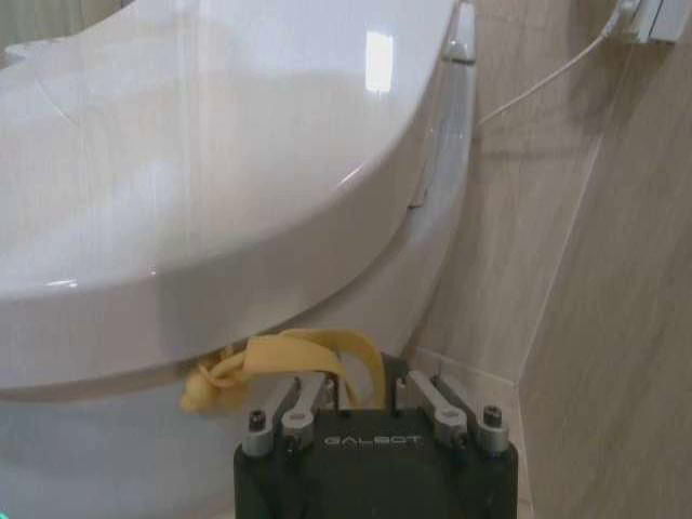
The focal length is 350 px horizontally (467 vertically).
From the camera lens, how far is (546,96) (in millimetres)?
622

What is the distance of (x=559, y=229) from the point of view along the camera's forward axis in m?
0.675

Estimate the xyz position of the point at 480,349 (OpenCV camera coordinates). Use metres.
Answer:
(0.294, 0.144, 0.783)

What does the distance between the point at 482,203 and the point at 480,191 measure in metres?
0.019

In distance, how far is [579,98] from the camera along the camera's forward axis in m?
0.611

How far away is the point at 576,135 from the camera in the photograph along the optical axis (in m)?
0.627

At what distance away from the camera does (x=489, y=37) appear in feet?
1.996

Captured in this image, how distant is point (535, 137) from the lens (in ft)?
2.117

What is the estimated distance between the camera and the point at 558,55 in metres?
0.600

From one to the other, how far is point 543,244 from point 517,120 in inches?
7.51

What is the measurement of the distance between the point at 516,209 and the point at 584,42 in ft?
0.759

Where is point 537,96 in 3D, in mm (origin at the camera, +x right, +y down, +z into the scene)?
(337, -224, 624)

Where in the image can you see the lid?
(216, 162)

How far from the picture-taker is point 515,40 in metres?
0.606

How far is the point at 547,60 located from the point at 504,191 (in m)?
0.182
